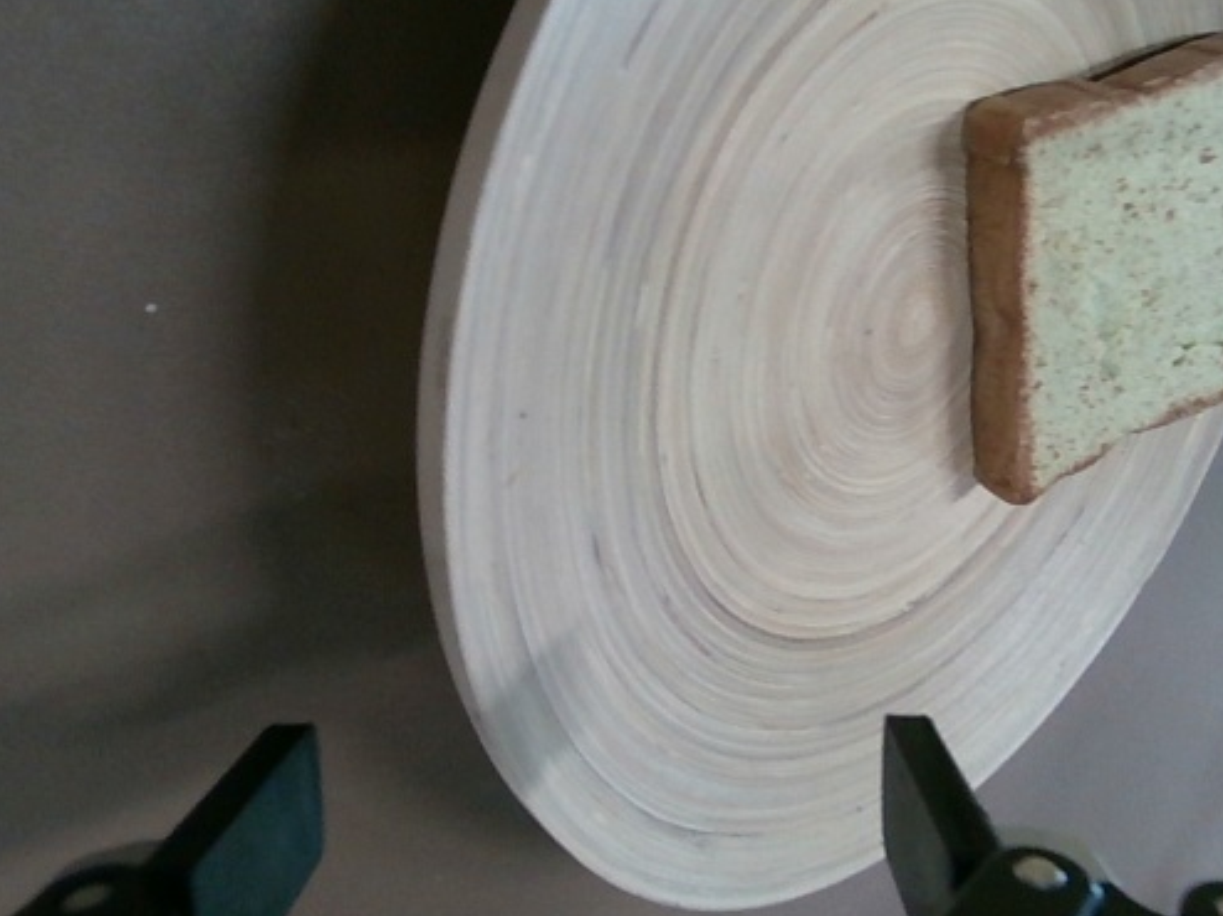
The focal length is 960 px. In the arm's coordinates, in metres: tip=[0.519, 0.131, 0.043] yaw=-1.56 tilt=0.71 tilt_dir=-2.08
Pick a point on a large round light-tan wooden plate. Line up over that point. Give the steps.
Large round light-tan wooden plate: at (716, 540)
Going straight down, the gripper lands at: (557, 689)
Error right in the picture ≈ 0.054 m
Error up in the picture ≈ -0.001 m
Picture right, in the arm's axes = (cos(yaw), sin(yaw)) = (cos(-1.56), sin(-1.56)) = (0.011, -1.000)
Picture up, in the arm's axes = (-sin(yaw), cos(yaw)) = (1.000, 0.011)
Move = error right × picture right + error up × picture up = 0.054 × (0.011, -1.000) + (-0.001) × (1.000, 0.011) = (0.000, -0.054) m
Target = tip + move = (0.519, 0.131) + (0.000, -0.054) = (0.519, 0.077) m
Distance to move = √(0.000² + (-0.054)²) = 0.054 m
Already lined up (within 0.02 m)? 0.054 ≥ 0.02, so no
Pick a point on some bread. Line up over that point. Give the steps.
Bread: at (1172, 206)
Going straight down, the gripper lands at: (557, 689)
Error right in the picture ≈ 0.193 m
Error up in the picture ≈ 0.060 m
Picture right, in the arm's axes = (cos(yaw), sin(yaw)) = (cos(-1.56), sin(-1.56)) = (0.011, -1.000)
Picture up, in the arm's axes = (-sin(yaw), cos(yaw)) = (1.000, 0.011)
Move = error right × picture right + error up × picture up = 0.193 × (0.011, -1.000) + 0.060 × (1.000, 0.011) = (0.062, -0.192) m
Target = tip + move = (0.519, 0.131) + (0.062, -0.192) = (0.581, -0.061) m
Distance to move = √(0.062² + (-0.192)²) = 0.202 m
Already lined up (within 0.02 m)? 0.202 ≥ 0.02, so no
